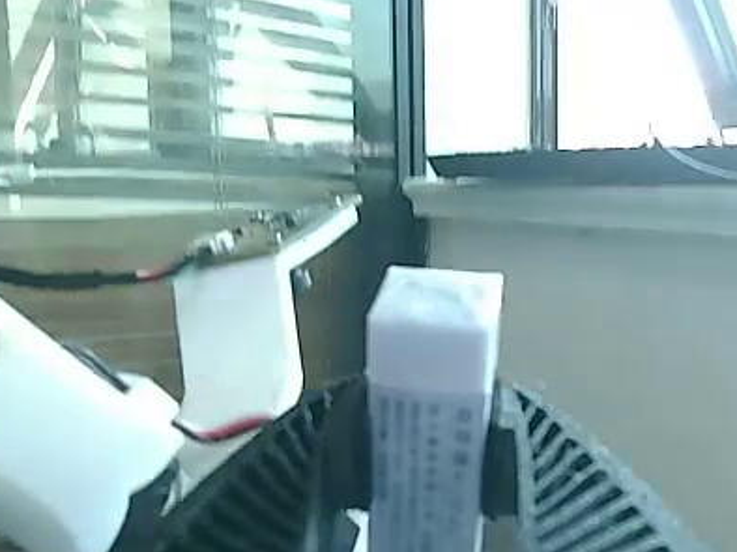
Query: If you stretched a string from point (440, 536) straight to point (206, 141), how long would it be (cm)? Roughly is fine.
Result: About 68 centimeters.
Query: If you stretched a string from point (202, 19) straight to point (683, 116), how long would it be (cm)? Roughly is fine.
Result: About 61 centimeters.
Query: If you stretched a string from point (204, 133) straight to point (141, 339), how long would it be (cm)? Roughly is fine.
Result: About 19 centimeters.
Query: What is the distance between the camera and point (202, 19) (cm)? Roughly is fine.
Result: 75 centimeters.
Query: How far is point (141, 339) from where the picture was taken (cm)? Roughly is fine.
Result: 75 centimeters or so.
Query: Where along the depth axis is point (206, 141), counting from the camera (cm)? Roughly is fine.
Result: I'd estimate 76 centimeters.
